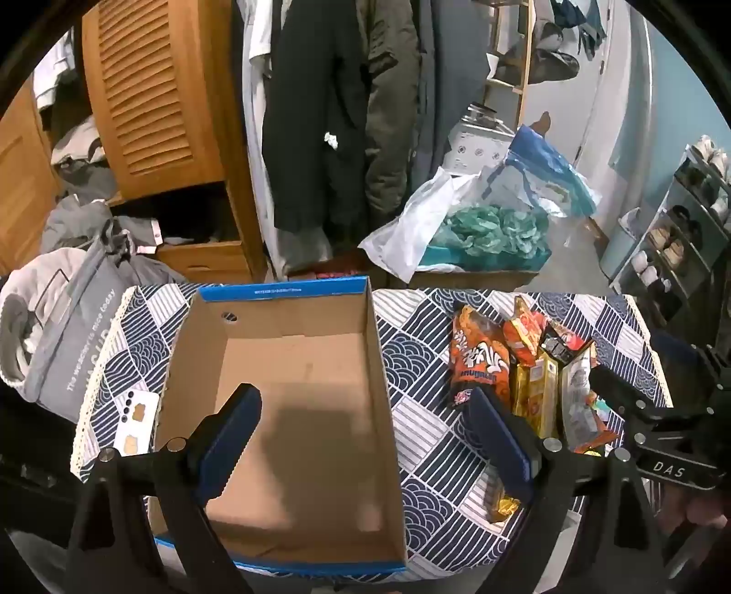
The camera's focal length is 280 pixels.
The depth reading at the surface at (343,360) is 380mm.
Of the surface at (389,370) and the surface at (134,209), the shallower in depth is the surface at (389,370).
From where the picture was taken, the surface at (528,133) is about 370mm away.
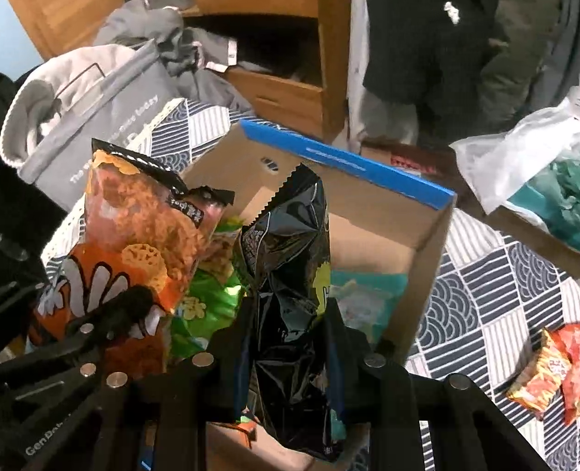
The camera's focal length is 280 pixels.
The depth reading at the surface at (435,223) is 239mm.
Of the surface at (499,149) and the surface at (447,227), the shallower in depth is the surface at (447,227).
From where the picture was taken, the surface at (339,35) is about 547mm away.
